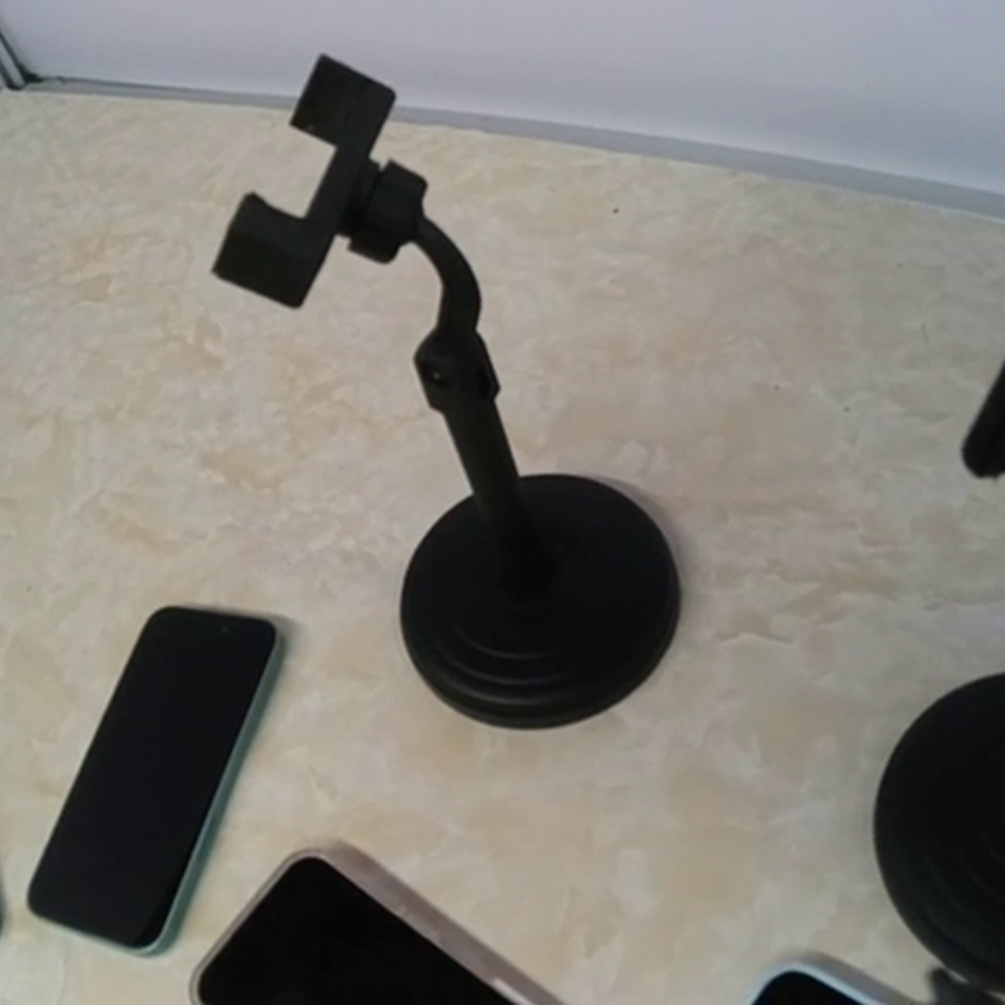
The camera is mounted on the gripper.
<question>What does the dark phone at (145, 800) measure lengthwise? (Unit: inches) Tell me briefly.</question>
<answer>close to 5.7 inches</answer>
